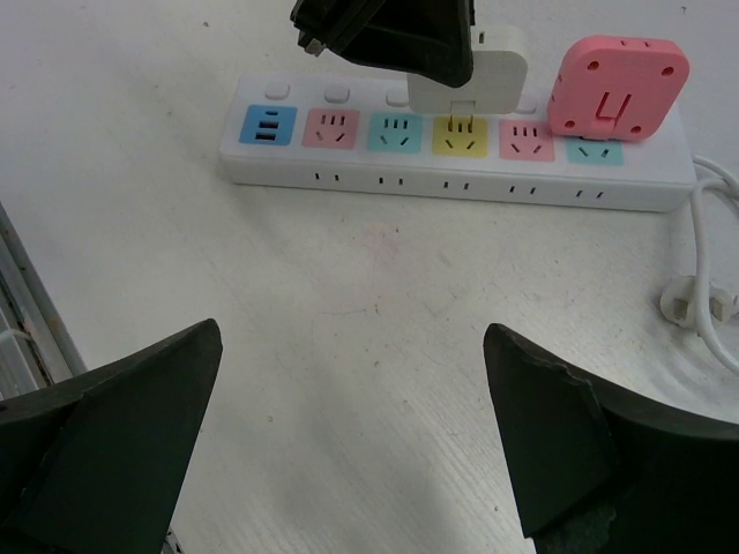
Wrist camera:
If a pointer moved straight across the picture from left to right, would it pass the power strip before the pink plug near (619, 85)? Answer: yes
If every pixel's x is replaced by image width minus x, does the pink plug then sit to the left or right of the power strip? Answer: left
